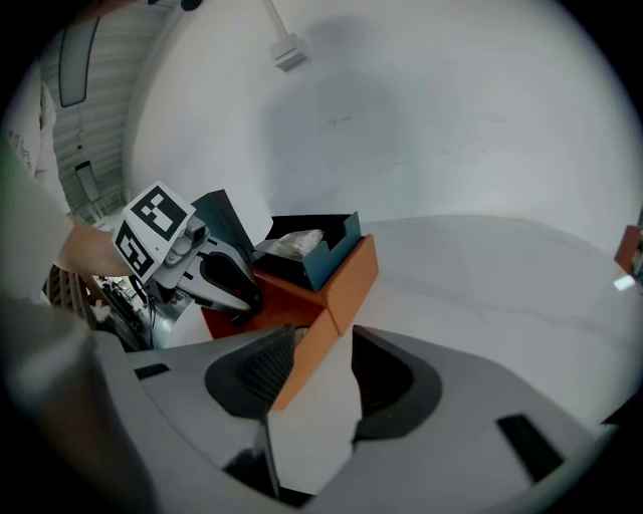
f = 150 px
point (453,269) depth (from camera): 21.1cm
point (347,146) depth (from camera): 35.7cm
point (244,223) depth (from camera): 67.1cm
